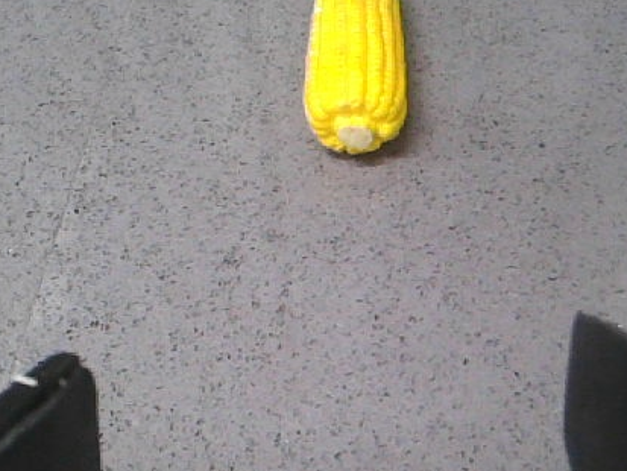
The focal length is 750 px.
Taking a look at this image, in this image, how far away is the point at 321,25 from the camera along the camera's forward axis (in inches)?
15.15

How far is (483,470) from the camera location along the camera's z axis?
28.1 cm

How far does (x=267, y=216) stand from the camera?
357mm

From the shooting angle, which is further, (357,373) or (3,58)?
(3,58)

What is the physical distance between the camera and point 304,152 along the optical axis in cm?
38.1

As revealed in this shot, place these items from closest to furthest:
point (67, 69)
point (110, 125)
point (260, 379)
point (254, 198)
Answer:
point (260, 379)
point (254, 198)
point (110, 125)
point (67, 69)

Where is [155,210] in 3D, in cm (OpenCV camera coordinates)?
(-7.6, -1.2, 36.2)

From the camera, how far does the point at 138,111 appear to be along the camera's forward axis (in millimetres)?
404

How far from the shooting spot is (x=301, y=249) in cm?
34.4

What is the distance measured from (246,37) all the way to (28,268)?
18.7 cm

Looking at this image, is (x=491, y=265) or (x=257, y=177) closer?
(x=491, y=265)

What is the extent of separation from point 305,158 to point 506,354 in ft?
0.46

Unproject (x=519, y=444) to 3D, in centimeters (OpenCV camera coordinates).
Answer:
(7.8, 7.8, 28.6)

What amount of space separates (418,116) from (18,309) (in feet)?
0.71

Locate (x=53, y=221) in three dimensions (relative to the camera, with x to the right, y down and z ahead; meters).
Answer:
(-0.124, -0.007, 0.360)

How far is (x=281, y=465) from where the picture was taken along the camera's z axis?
0.28 meters

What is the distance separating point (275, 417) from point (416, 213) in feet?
0.39

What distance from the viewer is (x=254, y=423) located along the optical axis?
0.29 meters

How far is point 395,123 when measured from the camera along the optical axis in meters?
0.36

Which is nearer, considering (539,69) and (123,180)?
(123,180)

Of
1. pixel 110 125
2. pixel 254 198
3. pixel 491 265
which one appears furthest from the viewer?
pixel 110 125

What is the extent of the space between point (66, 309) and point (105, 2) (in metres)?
0.23

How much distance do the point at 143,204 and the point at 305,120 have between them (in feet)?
0.32
